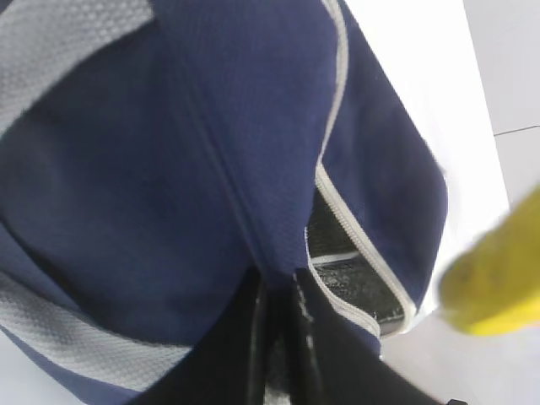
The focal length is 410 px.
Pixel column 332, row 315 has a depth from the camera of 9.0 centimeters.
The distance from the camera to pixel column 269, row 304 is 10.4 centimeters.
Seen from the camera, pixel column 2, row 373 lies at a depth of 23.7 centimeters.
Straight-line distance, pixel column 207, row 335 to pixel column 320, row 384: 2.7 centimeters.
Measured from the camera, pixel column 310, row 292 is 10.0 centimeters away.
